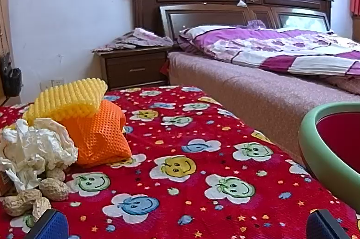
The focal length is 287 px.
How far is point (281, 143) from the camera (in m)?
0.921
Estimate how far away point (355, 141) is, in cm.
33.1
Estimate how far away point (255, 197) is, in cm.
19.8
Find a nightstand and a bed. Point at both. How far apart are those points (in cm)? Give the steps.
Nightstand: at (132, 65), depth ≈ 174.7 cm
Bed: at (312, 63), depth ≈ 102.6 cm
Gap in the image plane ≈ 85.4 cm
Depth gap = 174.7 − 102.6 = 72.1 cm
Distance = √(gap in the image plane² + depth gap²) = √(85.4² + 72.1²) = 111.8 cm
